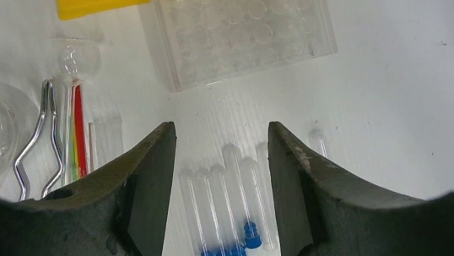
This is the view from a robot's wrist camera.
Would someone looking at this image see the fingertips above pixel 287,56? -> no
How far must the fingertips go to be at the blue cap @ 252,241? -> 6.4 in
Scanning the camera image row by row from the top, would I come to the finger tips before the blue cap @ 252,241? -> yes
